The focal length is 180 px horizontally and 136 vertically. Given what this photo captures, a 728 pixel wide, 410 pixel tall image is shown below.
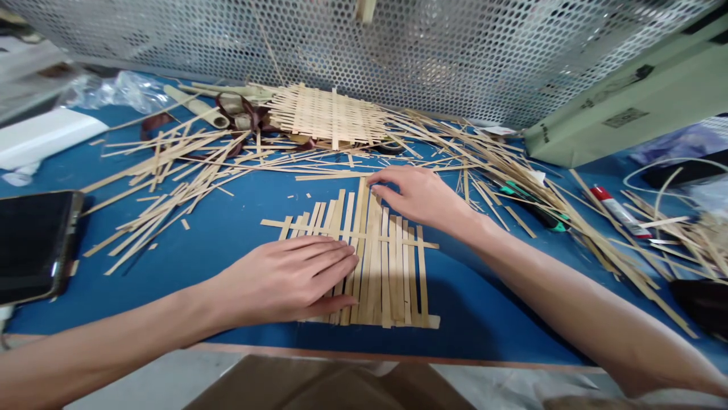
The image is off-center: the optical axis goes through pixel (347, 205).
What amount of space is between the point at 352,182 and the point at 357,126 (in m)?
0.146

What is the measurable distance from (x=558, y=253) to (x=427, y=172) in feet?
0.972

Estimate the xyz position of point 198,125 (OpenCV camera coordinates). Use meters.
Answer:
(-0.276, -0.197, 0.333)

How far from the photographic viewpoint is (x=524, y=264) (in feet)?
0.603

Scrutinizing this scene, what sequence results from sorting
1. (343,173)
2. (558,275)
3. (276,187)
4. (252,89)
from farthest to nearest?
(252,89) → (343,173) → (276,187) → (558,275)

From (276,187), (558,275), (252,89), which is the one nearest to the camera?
(558,275)

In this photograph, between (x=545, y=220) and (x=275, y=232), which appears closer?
(x=275, y=232)

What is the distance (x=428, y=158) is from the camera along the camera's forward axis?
37.3 centimetres

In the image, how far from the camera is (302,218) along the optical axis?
0.266m

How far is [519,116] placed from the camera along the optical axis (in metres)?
0.429

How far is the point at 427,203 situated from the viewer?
206 mm

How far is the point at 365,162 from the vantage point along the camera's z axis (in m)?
0.342

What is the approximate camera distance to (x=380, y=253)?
0.250m

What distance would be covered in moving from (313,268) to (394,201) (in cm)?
14.5

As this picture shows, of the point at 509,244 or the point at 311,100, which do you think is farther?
the point at 311,100

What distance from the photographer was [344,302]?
7.04 inches

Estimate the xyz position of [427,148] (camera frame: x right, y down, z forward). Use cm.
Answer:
(17.1, -16.4, 38.7)

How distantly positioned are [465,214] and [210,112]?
450 millimetres

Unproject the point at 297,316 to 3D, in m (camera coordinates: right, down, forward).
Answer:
(-0.046, 0.135, 0.166)

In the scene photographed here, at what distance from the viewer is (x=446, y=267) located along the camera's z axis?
25.3 centimetres

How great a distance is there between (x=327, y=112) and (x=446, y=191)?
0.291 metres

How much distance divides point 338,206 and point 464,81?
0.434 m

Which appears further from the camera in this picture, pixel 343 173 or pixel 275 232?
pixel 343 173
